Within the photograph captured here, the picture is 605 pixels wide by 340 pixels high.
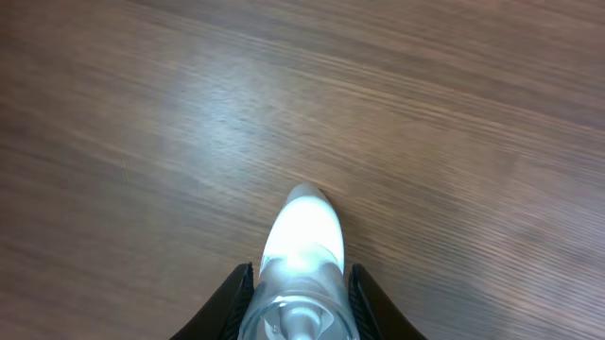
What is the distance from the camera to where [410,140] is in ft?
0.703

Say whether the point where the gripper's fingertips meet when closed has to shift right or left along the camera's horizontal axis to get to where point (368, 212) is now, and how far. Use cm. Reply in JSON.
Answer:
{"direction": "right", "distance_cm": 4.6}

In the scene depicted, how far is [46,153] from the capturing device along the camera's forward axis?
0.219m

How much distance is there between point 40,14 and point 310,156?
0.721 feet

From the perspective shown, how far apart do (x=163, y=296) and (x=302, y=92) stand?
176 millimetres

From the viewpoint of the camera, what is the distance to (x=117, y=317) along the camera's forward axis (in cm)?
21.8

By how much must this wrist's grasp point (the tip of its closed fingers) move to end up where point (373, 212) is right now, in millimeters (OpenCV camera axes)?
(50, -5, 119)

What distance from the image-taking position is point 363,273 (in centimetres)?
8.4

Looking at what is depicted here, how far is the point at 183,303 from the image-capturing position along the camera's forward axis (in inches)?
8.55

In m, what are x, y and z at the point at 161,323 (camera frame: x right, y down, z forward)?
(-0.102, 0.109, 0.217)

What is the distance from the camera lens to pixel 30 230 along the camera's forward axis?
219mm

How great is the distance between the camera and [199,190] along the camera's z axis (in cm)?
21.7

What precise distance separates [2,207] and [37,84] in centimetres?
9.2

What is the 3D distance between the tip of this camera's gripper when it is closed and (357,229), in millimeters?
126

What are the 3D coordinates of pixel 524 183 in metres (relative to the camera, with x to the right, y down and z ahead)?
(0.154, 0.009, 0.213)

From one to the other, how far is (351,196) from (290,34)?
0.122 m

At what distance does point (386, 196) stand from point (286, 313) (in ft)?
0.505

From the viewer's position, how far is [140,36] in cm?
21.7

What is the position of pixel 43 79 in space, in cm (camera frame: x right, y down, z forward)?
(-18.8, -6.6, 21.9)

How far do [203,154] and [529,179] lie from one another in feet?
0.753

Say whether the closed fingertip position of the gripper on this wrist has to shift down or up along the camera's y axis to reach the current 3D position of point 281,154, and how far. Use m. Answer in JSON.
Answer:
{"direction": "up", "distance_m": 0.045}

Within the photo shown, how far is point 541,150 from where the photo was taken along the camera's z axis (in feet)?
0.696
